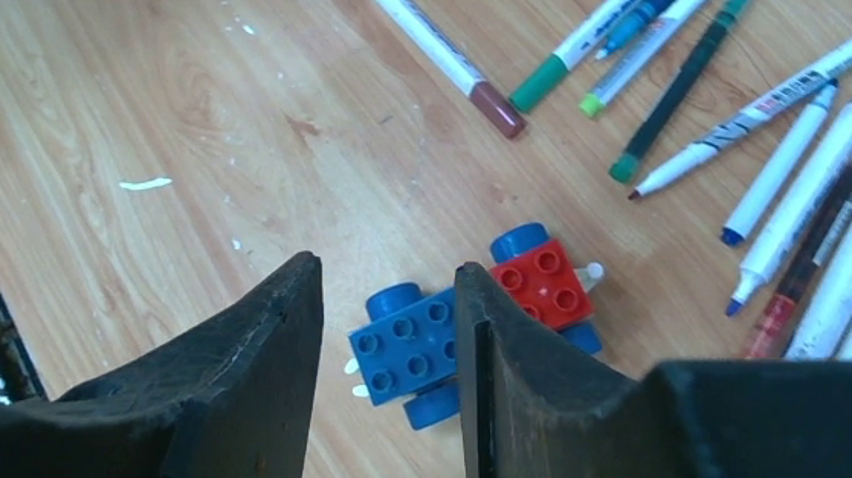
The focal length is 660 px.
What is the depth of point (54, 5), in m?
0.426
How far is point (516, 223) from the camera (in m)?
0.312
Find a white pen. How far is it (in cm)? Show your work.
Pixel: (771, 176)
Endpoints: (726, 244), (837, 81)
Size in the image = √((837 − 726)² + (244 − 81)²) = 197 px
Real size ≈ 8.7 cm
Distance from the camera = focal length × real size ÷ size in the image = 660 × 8.7 ÷ 197 = 29.1 cm
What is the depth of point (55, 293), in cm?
37.3
